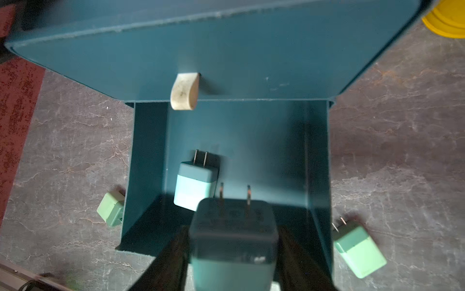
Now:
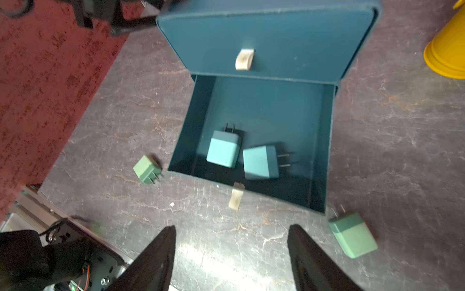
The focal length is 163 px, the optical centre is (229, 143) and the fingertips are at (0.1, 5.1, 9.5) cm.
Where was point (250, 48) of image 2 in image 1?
[191, 71]
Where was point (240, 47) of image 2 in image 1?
[175, 71]
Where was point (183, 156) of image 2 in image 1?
[144, 207]
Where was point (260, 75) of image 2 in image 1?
[219, 98]
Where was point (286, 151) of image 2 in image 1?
[273, 178]
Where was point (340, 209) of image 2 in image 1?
[339, 221]
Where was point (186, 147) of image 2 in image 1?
[146, 192]
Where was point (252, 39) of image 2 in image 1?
[191, 58]
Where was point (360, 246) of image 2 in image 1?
[367, 263]
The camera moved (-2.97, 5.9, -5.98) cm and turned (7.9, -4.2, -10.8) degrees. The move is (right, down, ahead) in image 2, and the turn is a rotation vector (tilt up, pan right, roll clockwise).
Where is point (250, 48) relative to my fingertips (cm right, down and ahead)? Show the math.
In image 1: (191, 71)
Lens distortion: small, but non-square pixels can throw off triangulation
Estimated depth ≈ 16.2 cm
Right of the camera ≈ 2.1 cm
Down from the camera ≈ -8.8 cm
From the fingertips = (right, down, depth) − fingertips = (2.1, -8.8, 16.2) − (0.1, 5.1, 9.5) = (2.0, -13.9, 6.7) cm
Between the fingers? no
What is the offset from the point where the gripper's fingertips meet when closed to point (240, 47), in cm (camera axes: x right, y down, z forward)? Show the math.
In image 1: (175, 71)
Lens distortion: small, but non-square pixels can throw off triangulation
Estimated depth ≈ 16.5 cm
Right of the camera ≈ 1.1 cm
Down from the camera ≈ -9.0 cm
From the fingertips = (right, down, depth) − fingertips = (1.1, -9.0, 16.5) − (0.1, 5.1, 9.5) = (1.0, -14.1, 7.0) cm
Between the fingers? no
